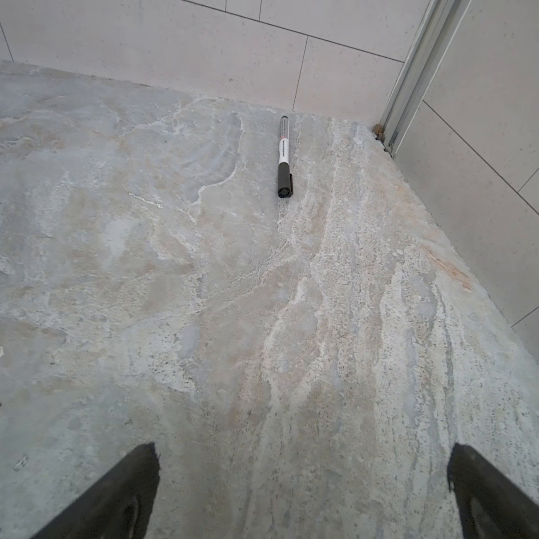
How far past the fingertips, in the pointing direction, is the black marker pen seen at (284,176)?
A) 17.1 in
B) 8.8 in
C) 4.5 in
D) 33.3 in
B)
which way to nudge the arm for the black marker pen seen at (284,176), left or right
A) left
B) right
A)
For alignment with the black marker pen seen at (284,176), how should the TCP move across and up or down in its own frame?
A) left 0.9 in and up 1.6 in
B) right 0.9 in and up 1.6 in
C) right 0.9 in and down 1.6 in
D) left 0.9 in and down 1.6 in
A)
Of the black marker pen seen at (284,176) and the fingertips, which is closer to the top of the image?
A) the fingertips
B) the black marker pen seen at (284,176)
B)
